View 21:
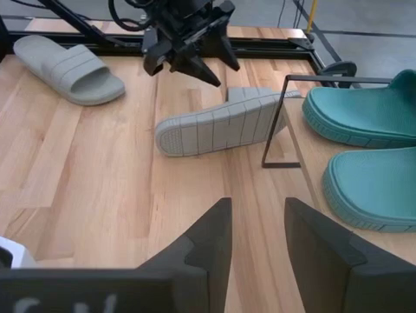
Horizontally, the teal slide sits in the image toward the right.
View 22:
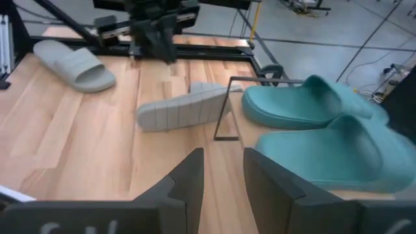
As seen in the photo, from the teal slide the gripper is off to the left.
